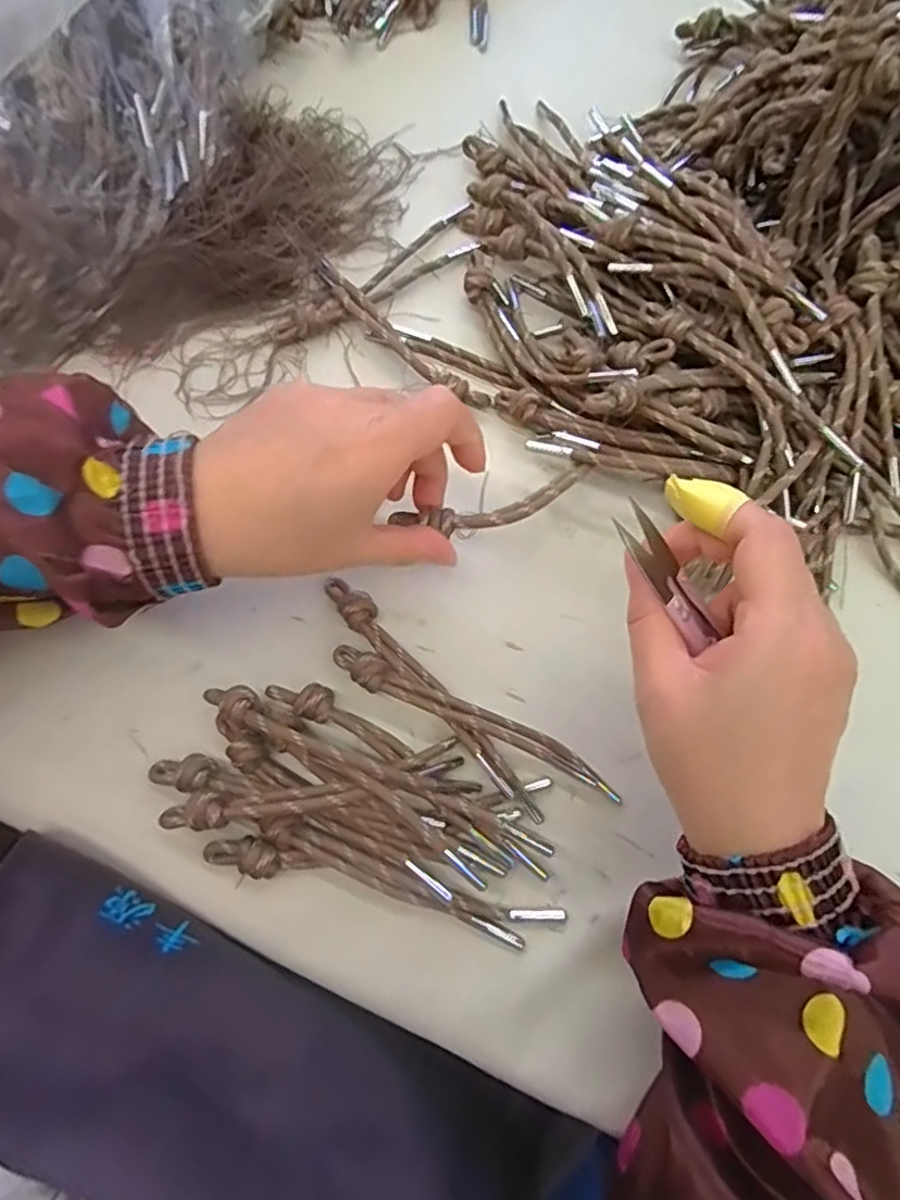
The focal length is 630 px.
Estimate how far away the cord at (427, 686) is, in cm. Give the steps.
Opposite edges: (328, 580), (536, 823)
True span ≈ 14.8 cm
Apparent span = √((536 − 328)² + (823 − 580)²) = 320 px
Depth = focal length × true span / apparent span = 630 × 14.8 / 320 = 29.1 cm
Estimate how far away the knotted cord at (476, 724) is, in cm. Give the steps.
Opposite edges: (334, 658), (620, 800)
True span ≈ 14.6 cm
Apparent span = √((620 − 334)² + (800 − 658)²) = 319 px
Depth = focal length × true span / apparent span = 630 × 14.6 / 319 = 28.8 cm
